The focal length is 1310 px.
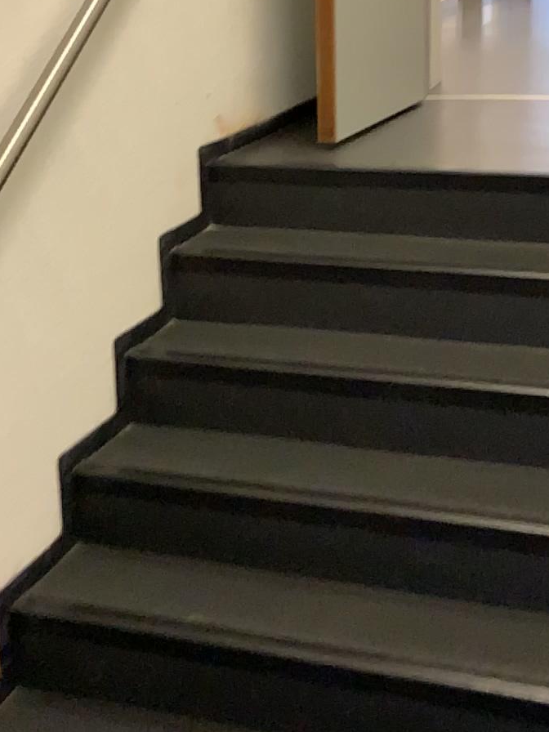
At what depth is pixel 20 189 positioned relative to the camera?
2441 mm

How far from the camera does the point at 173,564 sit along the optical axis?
266 centimetres

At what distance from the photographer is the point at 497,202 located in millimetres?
3120

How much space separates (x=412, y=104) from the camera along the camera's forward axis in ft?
12.1

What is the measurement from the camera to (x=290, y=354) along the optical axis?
2.87 meters

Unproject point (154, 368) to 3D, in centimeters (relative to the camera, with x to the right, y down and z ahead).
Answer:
(-27, 0, 292)

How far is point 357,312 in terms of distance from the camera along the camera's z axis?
295cm

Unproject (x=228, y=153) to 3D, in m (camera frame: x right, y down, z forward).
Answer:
(-0.12, -0.57, 3.45)

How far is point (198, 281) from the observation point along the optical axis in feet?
10.2

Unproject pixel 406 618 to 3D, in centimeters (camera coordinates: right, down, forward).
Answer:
(24, 46, 245)

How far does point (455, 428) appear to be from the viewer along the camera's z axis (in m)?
2.72

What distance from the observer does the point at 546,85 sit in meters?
4.12
